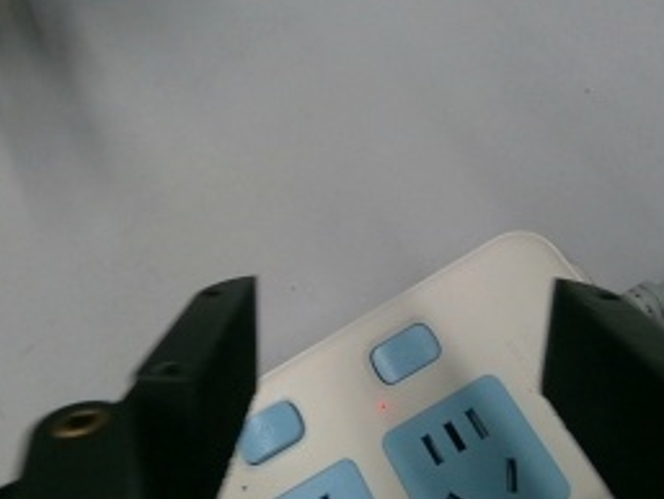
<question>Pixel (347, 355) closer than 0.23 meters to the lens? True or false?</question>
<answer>True</answer>
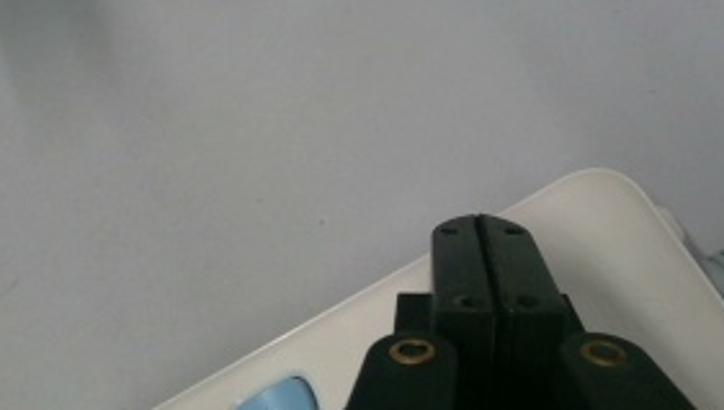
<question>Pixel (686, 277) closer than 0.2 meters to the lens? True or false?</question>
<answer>True</answer>
